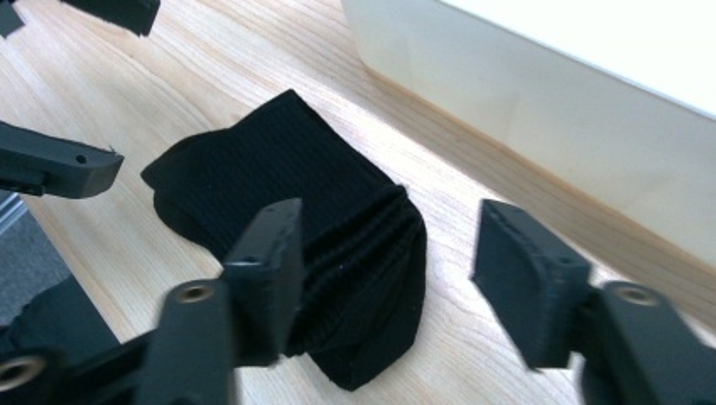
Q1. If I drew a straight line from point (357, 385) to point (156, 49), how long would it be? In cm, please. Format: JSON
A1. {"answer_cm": 26.5}

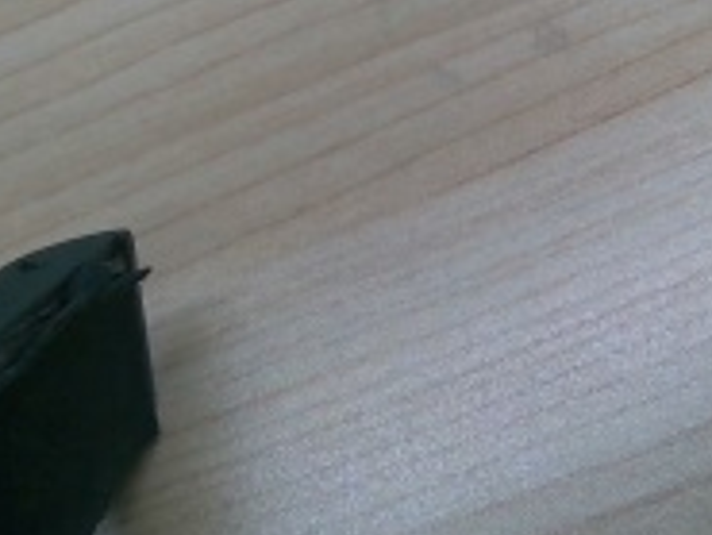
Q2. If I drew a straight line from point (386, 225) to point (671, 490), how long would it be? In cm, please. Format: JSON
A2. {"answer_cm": 4.7}

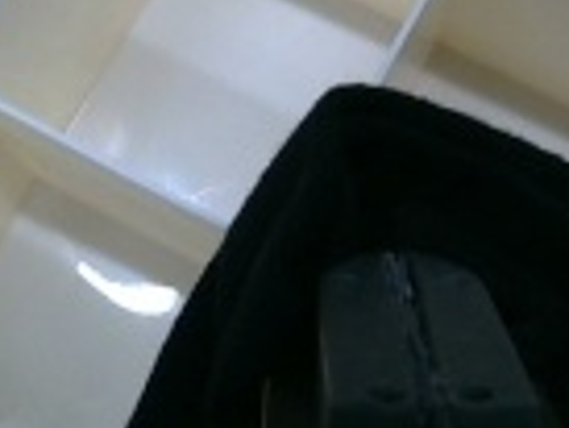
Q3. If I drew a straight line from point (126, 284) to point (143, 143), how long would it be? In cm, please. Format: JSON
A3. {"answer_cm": 2.9}

